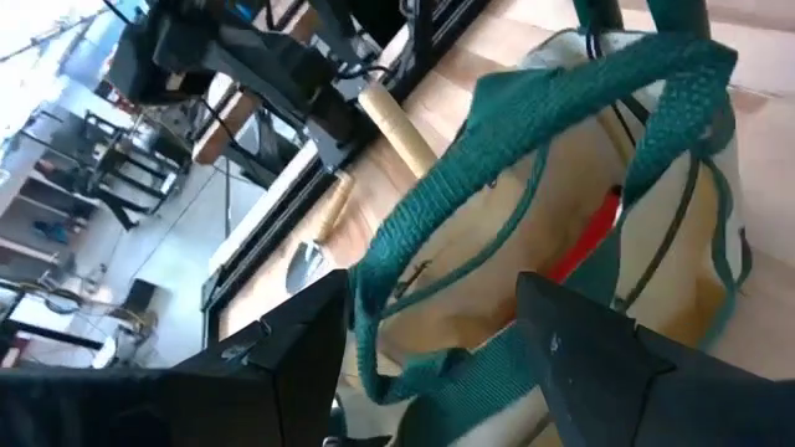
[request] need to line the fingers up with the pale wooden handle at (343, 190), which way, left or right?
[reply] left
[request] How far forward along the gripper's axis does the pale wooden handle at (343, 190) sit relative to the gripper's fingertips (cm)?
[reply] 41.7 cm
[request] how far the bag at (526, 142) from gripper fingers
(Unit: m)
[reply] 0.050 m
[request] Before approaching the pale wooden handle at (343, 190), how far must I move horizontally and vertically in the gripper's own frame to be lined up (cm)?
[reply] 8.6 cm left; 8.0 cm down
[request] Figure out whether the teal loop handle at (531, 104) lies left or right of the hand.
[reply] right
